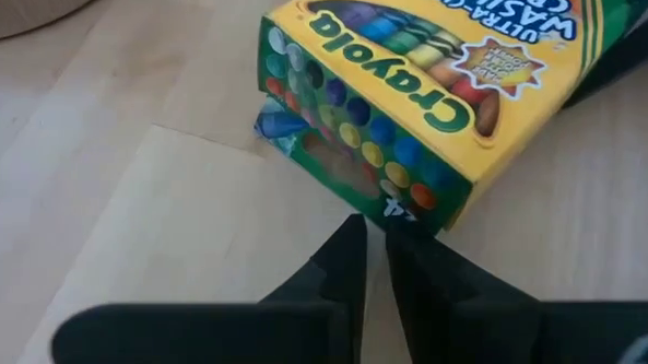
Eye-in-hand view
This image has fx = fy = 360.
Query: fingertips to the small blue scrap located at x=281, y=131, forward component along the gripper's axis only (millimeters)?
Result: About 14 mm along the axis.
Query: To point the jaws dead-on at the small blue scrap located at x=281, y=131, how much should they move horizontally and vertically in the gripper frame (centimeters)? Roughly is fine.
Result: You'd move 3 cm left and 3 cm up.
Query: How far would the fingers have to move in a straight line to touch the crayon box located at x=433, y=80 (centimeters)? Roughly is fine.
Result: I estimate 5 cm.
